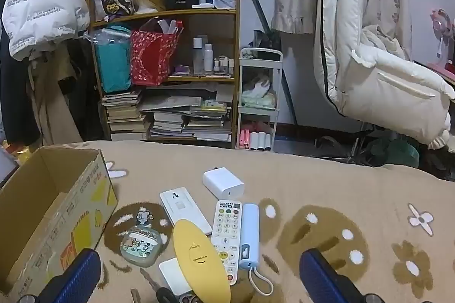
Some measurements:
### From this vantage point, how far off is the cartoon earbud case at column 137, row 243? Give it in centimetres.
31.0

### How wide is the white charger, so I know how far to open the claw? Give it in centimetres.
7.2

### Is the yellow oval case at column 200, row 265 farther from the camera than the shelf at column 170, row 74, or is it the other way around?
shelf

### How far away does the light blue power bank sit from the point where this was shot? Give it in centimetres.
32.1

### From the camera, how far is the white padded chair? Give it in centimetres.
46.6

